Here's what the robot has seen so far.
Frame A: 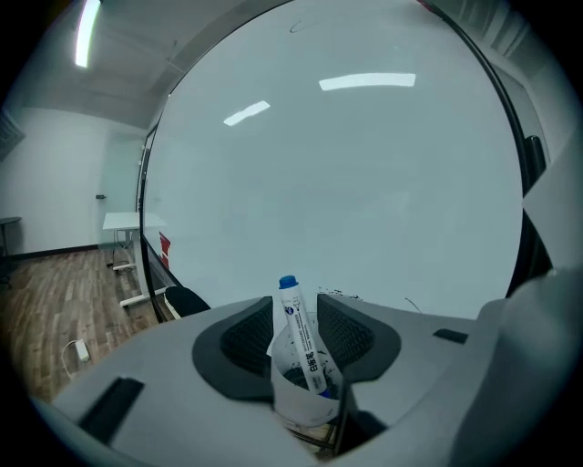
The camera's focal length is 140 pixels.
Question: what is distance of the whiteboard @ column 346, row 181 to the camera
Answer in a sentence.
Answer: I'd estimate 10.2 cm.

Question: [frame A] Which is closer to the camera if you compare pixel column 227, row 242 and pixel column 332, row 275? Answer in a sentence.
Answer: Pixel column 332, row 275 is closest.

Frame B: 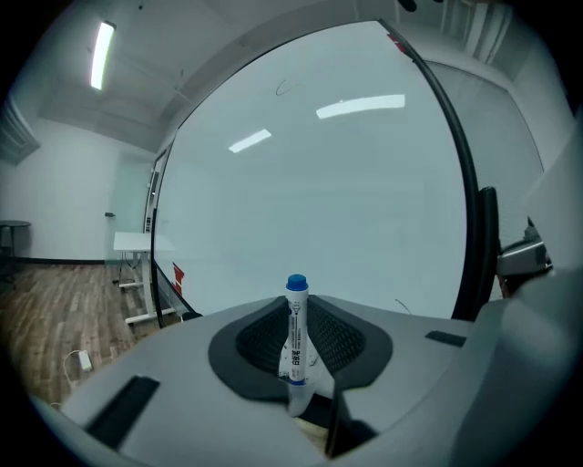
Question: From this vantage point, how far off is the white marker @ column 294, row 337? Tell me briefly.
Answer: Looks like 9.6 cm.

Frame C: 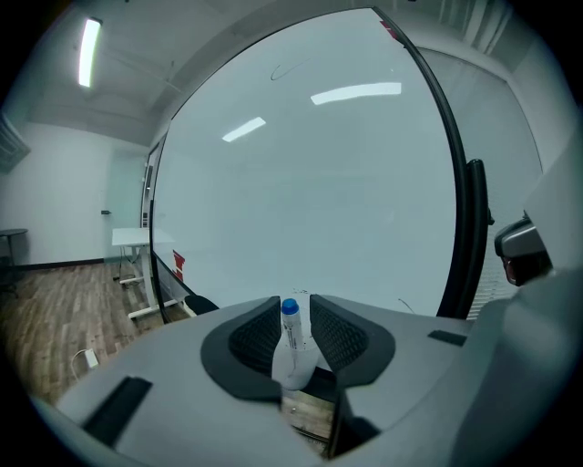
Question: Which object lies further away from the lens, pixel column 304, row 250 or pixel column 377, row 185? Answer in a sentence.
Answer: It would be pixel column 304, row 250.

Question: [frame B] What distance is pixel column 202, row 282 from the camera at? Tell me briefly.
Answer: Around 28.5 cm.

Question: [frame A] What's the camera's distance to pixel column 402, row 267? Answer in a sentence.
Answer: The depth is 8.7 cm.

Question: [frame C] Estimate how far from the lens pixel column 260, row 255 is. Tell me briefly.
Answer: Maybe 21.3 cm.

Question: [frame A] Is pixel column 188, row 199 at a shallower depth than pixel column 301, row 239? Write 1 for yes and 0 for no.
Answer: 0

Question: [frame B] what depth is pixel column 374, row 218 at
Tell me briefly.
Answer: Roughly 13.1 cm.

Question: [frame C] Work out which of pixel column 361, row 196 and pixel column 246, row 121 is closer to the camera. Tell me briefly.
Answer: Looks like pixel column 361, row 196.

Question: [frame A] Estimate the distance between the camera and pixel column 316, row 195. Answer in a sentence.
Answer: The depth is 11.3 cm.

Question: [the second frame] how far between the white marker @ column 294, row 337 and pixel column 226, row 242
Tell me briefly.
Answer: Looks like 20.6 cm.

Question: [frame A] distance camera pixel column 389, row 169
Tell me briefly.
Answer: 8.9 cm from the camera.

